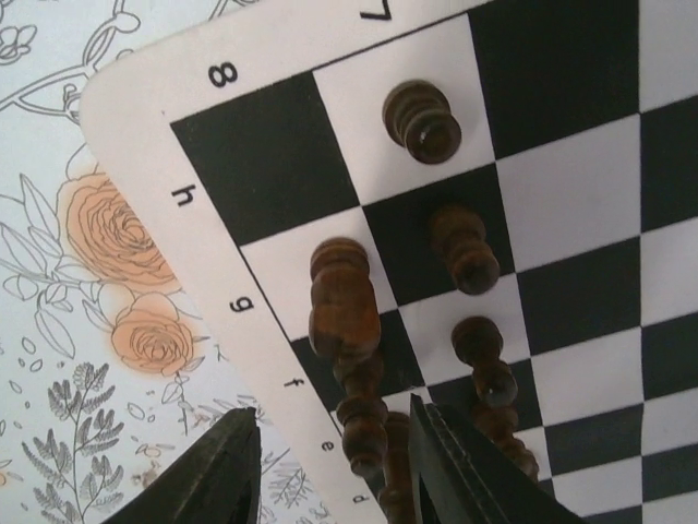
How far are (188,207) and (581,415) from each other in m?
0.160

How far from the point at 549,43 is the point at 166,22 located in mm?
87

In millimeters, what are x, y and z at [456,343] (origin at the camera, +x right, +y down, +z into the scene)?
(34, 26, 150)

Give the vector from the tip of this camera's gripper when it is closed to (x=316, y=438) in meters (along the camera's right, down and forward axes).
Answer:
(-0.012, 0.032, 0.082)

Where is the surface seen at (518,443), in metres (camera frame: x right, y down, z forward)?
(0.057, 0.061, 0.158)

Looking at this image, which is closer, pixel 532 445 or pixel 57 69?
pixel 57 69

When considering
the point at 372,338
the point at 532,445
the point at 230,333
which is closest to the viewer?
the point at 372,338

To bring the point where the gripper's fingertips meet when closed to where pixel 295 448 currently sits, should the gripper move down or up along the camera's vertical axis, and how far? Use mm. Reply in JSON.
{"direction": "down", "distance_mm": 37}

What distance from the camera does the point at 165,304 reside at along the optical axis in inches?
5.63

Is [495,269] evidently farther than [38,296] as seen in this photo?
No

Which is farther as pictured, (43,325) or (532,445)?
(532,445)

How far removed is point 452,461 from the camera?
73mm

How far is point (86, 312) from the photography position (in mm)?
143

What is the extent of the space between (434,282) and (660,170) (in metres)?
0.068

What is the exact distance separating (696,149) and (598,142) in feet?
0.090

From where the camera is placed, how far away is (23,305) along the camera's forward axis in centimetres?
14.0

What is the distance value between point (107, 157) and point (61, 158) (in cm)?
1.4

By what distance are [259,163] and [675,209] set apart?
117 mm

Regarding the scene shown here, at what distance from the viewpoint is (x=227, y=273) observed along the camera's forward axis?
137mm

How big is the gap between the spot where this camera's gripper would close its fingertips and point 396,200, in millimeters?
63

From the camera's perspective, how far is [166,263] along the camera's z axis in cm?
13.6

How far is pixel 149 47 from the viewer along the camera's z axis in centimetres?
10.4

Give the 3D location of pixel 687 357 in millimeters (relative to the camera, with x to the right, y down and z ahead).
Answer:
(119, 34, 166)

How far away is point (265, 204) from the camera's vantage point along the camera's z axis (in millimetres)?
126

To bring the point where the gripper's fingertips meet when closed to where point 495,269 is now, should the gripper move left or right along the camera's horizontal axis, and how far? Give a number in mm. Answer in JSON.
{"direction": "right", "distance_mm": 35}

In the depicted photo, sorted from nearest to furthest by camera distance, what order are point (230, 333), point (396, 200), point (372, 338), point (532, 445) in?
point (372, 338) → point (396, 200) → point (230, 333) → point (532, 445)

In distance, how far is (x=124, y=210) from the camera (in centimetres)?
12.6
